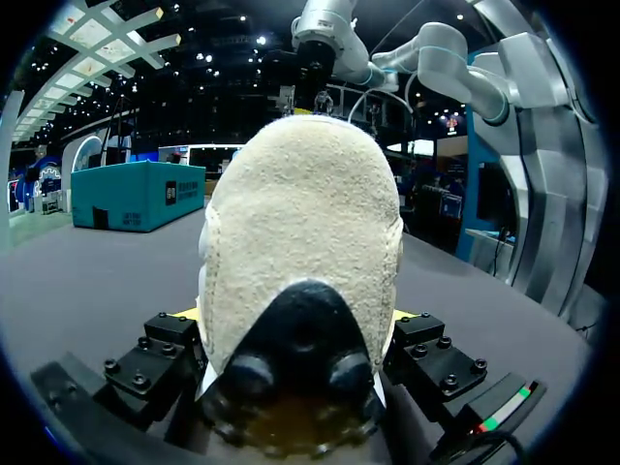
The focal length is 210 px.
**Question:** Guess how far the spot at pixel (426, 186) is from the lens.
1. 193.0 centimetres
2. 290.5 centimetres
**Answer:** 2

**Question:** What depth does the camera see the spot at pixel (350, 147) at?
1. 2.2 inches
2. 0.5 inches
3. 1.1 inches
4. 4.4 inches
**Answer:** 1

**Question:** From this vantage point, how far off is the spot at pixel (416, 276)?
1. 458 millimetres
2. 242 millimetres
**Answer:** 2

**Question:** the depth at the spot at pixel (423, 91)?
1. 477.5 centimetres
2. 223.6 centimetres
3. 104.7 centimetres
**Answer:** 2

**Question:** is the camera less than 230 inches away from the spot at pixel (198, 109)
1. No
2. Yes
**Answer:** 2

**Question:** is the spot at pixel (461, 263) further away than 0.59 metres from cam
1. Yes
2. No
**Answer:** 2

